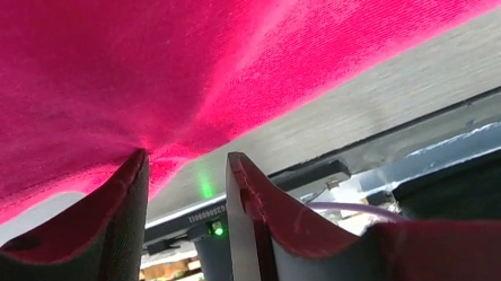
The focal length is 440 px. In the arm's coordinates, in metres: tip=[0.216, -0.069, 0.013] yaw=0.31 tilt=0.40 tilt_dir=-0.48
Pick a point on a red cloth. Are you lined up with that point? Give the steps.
Red cloth: at (217, 8)
Spot straight below the gripper: (187, 150)
Offset right in the image ≈ 0.007 m
Offset up in the image ≈ 0.075 m
Image right, in the arm's axes = (cos(yaw), sin(yaw)) = (cos(0.31), sin(0.31)) = (0.952, 0.305)
Image up, in the arm's axes = (-sin(yaw), cos(yaw)) = (-0.305, 0.952)
Move = offset right × image right + offset up × image up = 0.007 × (0.952, 0.305) + 0.075 × (-0.305, 0.952) = (-0.016, 0.074) m
Goal = tip + move = (0.216, -0.069) + (-0.016, 0.074) = (0.200, 0.005) m
Length of the move = √((-0.016)² + 0.074²) = 0.076 m
Lined up (within 0.02 m)? 0.076 ≥ 0.02, so no
